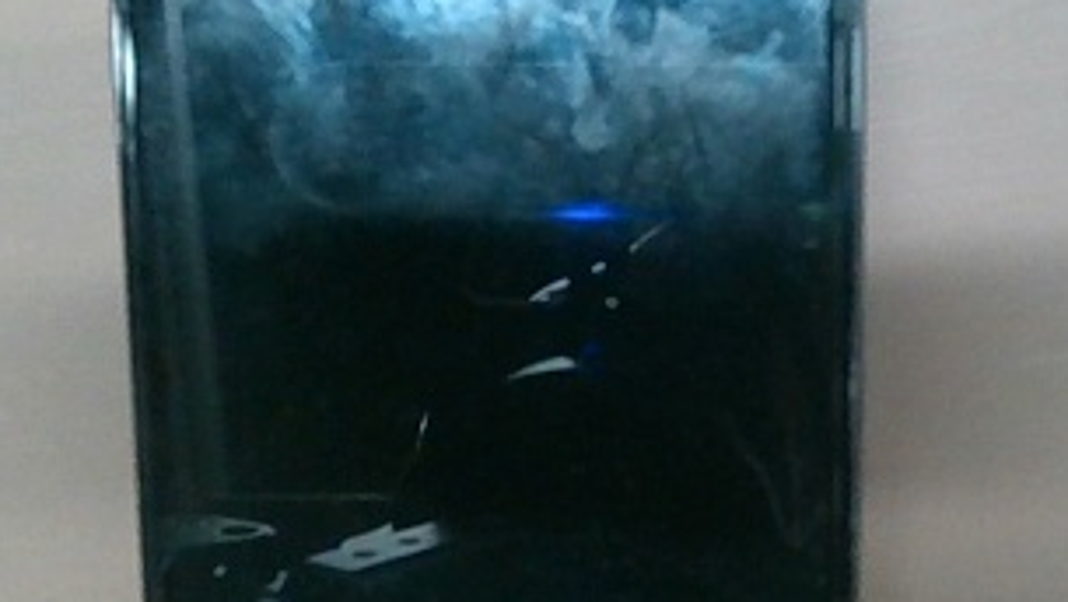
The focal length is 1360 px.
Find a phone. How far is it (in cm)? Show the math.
Position in the image: (491, 162)
Opposite edges: (141, 497), (852, 497)
Size in pixels = 852 - 141 = 711 px
Real size ≈ 7.1 cm
Depth = focal length × real size / size in pixels = 1360 × 7.1 / 711 = 13.6 cm
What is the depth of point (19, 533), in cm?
18.5
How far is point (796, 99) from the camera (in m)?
0.130
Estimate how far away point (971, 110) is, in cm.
16.9
